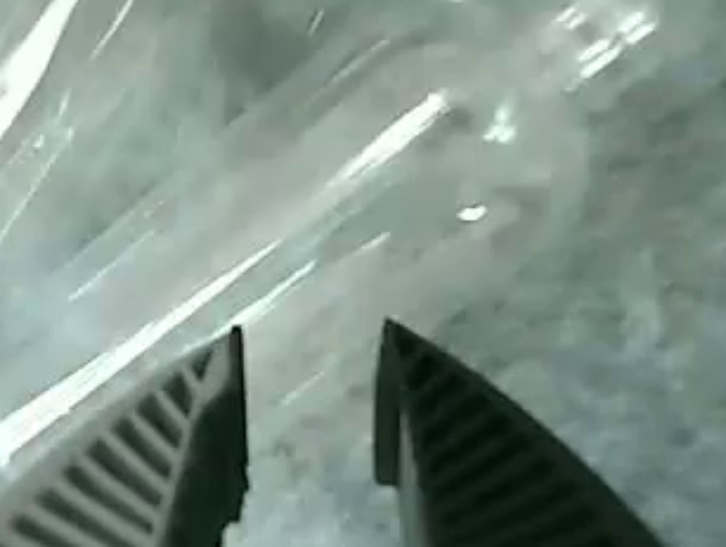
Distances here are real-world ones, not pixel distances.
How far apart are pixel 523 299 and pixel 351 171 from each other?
1.42 inches

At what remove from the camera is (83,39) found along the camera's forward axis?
0.173m

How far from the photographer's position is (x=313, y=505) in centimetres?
19.3

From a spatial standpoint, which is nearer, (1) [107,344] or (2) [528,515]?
(2) [528,515]

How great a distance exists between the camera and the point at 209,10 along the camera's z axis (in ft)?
0.558

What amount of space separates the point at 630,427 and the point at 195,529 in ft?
0.316

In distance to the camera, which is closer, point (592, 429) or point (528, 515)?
point (528, 515)

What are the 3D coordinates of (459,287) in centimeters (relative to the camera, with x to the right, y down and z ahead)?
(1.6, 0.2, 17.9)

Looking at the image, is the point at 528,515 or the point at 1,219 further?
the point at 1,219

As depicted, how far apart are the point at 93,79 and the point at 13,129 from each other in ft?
0.055

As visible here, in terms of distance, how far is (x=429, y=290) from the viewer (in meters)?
0.179

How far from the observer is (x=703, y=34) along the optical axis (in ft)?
0.534

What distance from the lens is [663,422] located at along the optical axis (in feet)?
0.595

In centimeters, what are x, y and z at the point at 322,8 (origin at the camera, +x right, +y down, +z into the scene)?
(-0.6, -4.2, 16.8)

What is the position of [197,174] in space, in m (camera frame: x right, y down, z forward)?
(-0.028, -0.017, 0.178)

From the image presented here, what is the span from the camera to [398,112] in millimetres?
171

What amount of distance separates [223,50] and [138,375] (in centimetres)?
6.0

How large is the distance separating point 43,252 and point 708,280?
0.369 ft

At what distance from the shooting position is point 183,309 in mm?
185

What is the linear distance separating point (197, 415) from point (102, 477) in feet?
0.047

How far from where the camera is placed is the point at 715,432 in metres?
0.181
